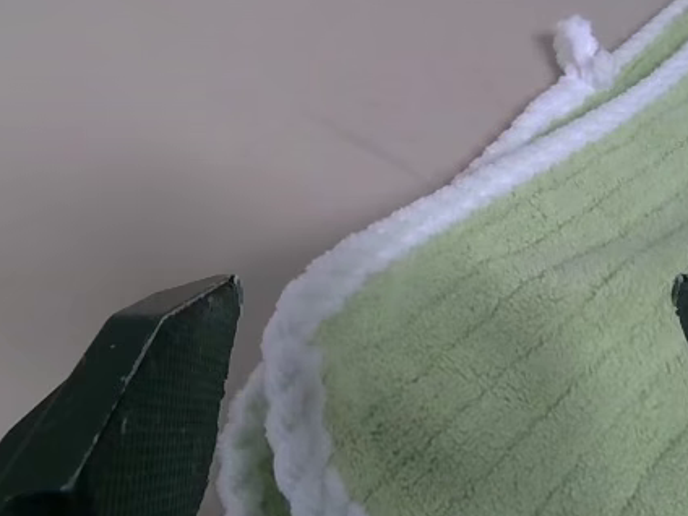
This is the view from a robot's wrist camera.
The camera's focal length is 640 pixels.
How much farther point <349, 150> is than point <202, 417> from the camera: ten centimetres.
Between point <167, 399> and point <559, 103>, the object deeper in the scene is point <559, 103>.
The picture puts point <477, 322> at a depth of thirteen centimetres.
Comparing point <211, 377> and point <344, 202>, the smaller distance from the camera belongs to point <211, 377>.
